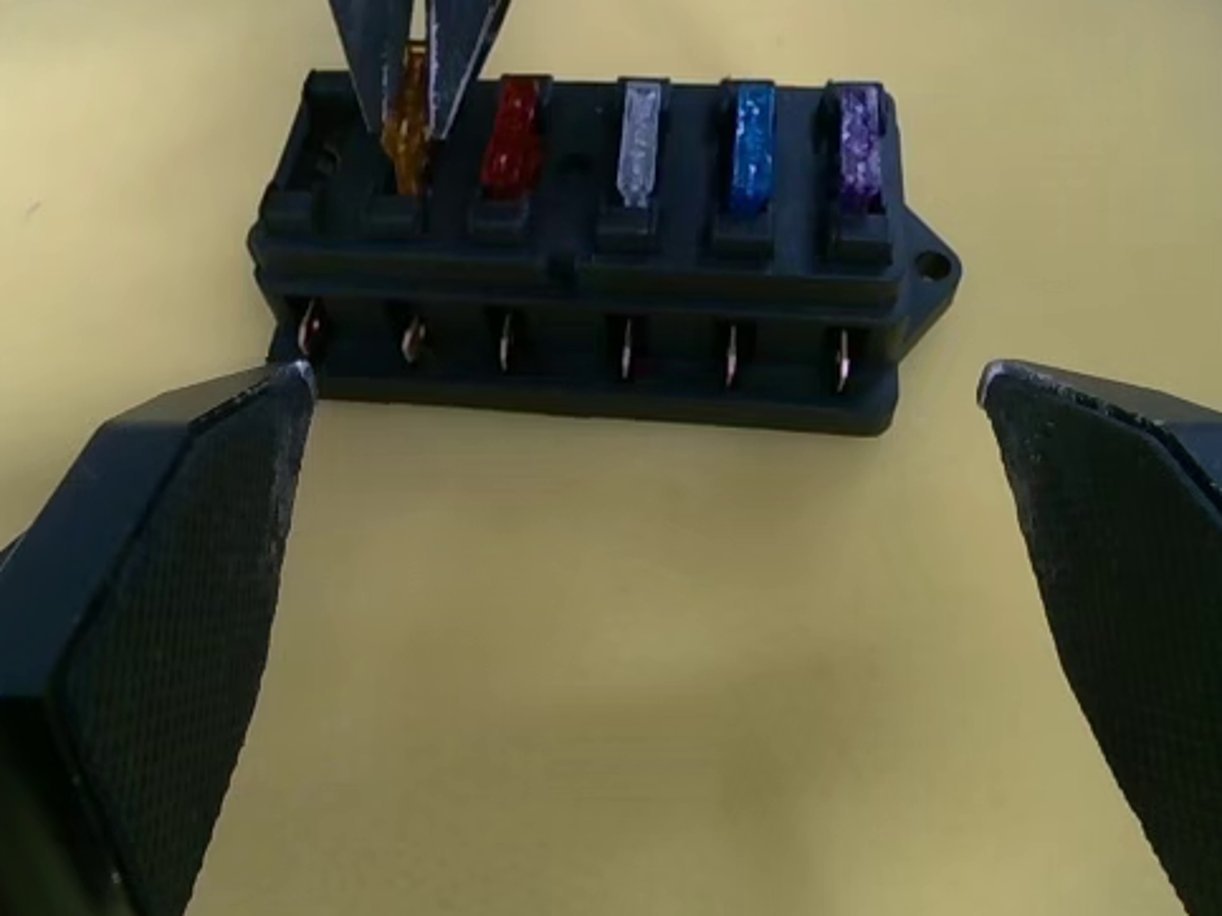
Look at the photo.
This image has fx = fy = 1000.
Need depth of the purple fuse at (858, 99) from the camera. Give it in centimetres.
14.5

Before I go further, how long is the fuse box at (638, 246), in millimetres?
109

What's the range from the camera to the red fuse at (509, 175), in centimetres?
14.2

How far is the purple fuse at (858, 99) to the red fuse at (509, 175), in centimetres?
5.2

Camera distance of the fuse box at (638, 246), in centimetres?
13.6

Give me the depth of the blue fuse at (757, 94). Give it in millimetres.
146

